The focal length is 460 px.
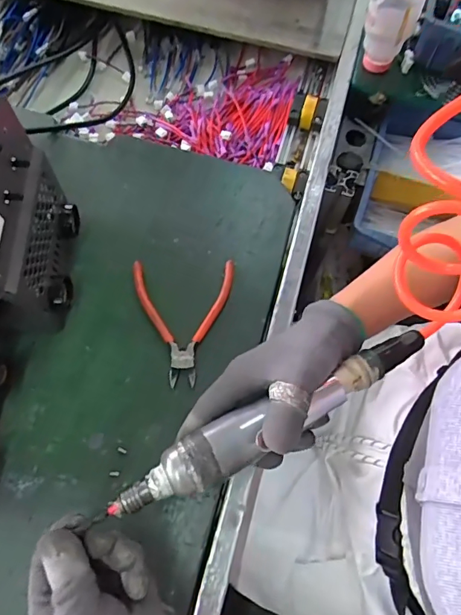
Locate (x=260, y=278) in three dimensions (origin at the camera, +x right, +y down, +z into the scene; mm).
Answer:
(36, -34, 536)

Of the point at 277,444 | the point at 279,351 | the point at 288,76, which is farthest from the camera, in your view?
the point at 288,76

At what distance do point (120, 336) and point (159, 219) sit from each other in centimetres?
14.8

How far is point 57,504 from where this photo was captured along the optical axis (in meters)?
0.449

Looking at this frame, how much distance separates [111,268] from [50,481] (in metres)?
0.225

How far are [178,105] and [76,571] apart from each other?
621 mm

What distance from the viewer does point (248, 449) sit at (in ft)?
1.128

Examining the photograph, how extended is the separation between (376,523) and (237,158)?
48.5 centimetres

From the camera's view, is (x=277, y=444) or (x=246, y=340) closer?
(x=277, y=444)

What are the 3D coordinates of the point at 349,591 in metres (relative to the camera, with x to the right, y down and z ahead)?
(0.124, 0.296, 0.497)

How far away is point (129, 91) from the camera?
718mm

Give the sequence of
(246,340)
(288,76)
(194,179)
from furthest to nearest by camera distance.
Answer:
(288,76)
(194,179)
(246,340)

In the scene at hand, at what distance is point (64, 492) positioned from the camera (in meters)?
0.451

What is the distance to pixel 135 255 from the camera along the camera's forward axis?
1.737ft

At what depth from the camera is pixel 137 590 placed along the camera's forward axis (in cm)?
33.6

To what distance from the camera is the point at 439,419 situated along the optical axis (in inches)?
12.49

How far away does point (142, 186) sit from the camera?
21.90 inches

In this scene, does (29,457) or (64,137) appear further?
(64,137)

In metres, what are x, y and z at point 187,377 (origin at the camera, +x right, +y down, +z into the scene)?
(-0.044, 0.072, 0.482)

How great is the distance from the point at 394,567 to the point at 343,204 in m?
0.425

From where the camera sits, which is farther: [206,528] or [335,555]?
[335,555]

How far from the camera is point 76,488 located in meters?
0.452

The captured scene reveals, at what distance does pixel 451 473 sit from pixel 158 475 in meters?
0.195
